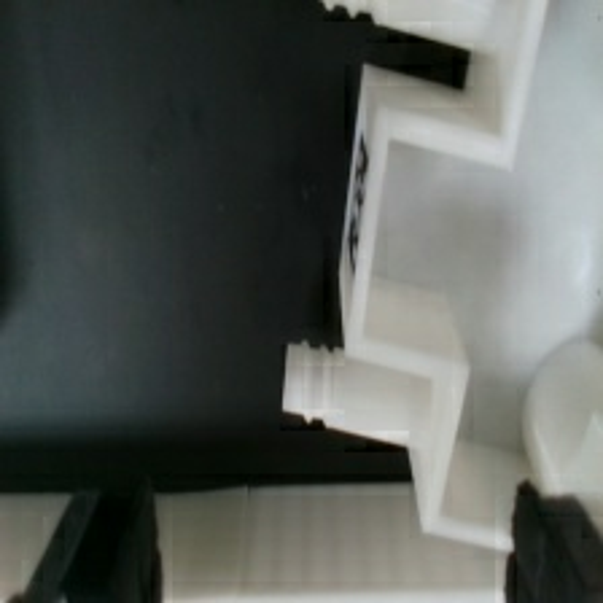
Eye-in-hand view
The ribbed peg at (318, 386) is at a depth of 132 mm.
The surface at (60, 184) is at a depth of 138 mm.
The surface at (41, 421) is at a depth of 161 mm.
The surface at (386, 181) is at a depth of 132 mm.
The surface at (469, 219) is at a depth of 135 mm.
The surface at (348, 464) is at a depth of 163 mm.
